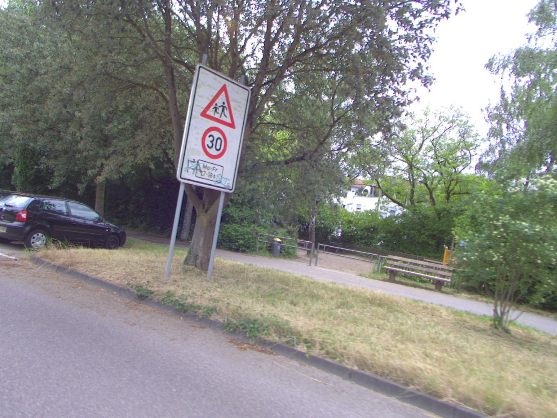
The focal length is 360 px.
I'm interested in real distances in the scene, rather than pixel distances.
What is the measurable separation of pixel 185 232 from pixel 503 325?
13999 mm

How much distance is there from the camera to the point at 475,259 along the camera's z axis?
6.34 meters

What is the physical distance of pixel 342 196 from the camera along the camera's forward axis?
935 centimetres

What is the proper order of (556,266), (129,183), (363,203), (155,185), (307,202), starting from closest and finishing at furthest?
(556,266), (307,202), (155,185), (129,183), (363,203)

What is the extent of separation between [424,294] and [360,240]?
2554cm

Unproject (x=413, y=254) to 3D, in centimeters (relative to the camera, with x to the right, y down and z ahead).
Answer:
(1099, 362, 2963)

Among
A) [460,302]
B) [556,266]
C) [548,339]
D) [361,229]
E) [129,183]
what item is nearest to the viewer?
[556,266]

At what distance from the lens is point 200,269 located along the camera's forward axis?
755 centimetres

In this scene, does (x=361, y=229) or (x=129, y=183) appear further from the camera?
(x=361, y=229)

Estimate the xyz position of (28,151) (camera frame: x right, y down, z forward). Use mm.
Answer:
(-11296, -2492, 15601)

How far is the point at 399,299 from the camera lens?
8651mm

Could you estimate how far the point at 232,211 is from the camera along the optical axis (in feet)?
55.5

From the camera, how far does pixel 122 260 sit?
7.89m

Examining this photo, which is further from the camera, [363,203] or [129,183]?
[363,203]

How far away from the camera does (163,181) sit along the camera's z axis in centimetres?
2030

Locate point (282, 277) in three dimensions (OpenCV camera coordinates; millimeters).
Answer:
(94, 1727, 9234)

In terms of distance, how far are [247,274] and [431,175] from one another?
78.1 feet

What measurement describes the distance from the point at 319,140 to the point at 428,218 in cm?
2434

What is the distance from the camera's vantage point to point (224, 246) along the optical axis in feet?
54.4

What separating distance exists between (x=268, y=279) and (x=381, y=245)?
92.5 ft

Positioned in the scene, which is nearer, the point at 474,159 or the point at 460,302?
the point at 460,302

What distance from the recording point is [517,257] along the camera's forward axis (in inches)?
255

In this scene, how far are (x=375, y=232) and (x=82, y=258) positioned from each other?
1241 inches
